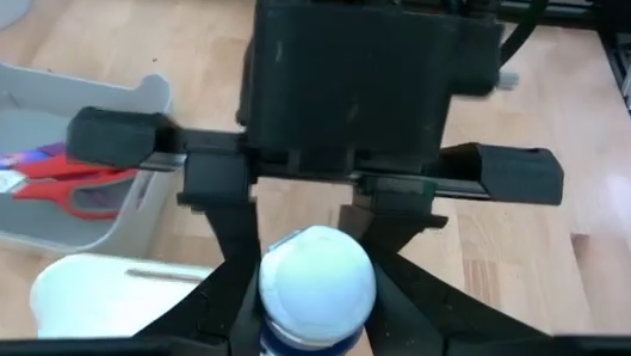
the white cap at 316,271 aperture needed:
2.6 cm
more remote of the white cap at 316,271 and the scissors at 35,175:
The scissors
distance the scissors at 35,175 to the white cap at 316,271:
24.9 cm
